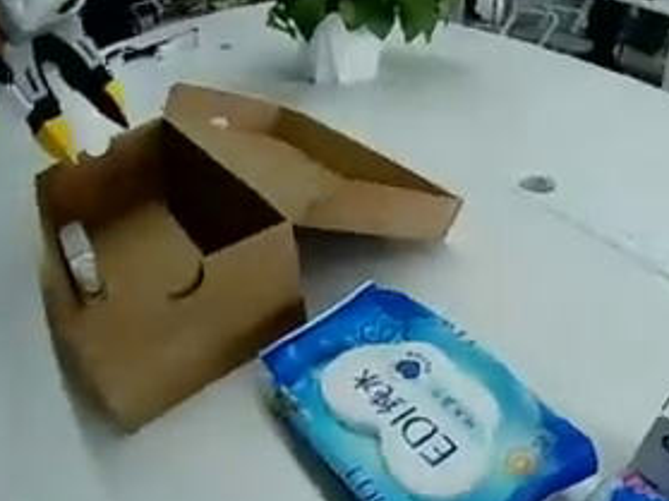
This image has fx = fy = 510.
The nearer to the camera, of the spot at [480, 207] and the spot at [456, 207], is the spot at [456, 207].
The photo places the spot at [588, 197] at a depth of 48.9 cm.
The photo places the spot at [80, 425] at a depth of 31.4 cm.
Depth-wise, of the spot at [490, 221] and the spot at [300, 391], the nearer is the spot at [300, 391].
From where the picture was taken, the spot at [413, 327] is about 30.7 cm away.
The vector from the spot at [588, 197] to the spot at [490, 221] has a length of 13.0 cm.
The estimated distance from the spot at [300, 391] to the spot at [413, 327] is 8.1 cm.
